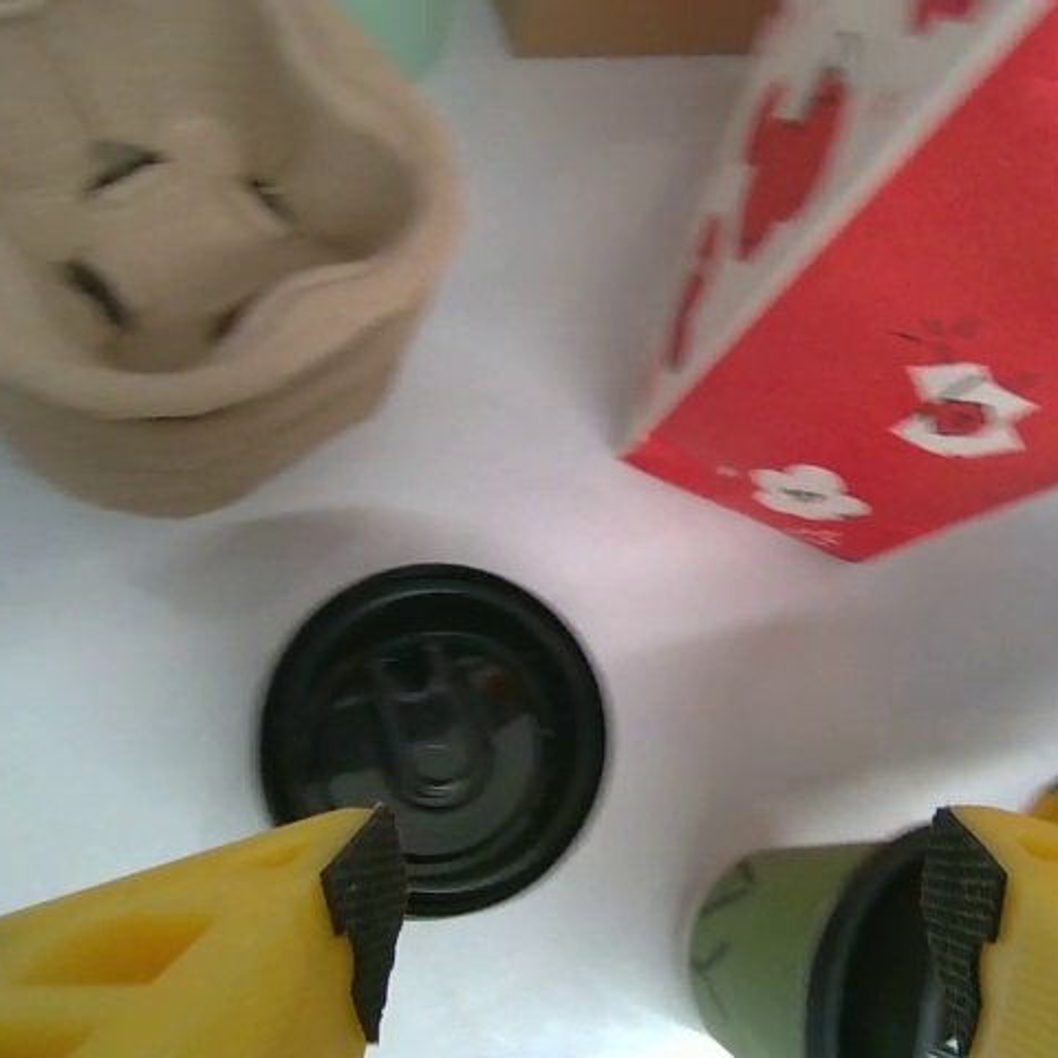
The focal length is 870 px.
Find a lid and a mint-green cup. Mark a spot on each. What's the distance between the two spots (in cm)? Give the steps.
Lid: pixel (433, 695), depth ~ 23.8 cm
Mint-green cup: pixel (408, 42), depth ~ 31.2 cm
Gap across the image ~ 22.3 cm
Depth gap = 31.2 - 23.8 = 7.4 cm
Total distance = sqrt(gap across the image**2 + depth gap**2) = sqrt(22.3**2 + 7.4**2) = 23.5 cm
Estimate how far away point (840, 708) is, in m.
0.33
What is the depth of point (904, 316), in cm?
20.5
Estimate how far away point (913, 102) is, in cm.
16.5
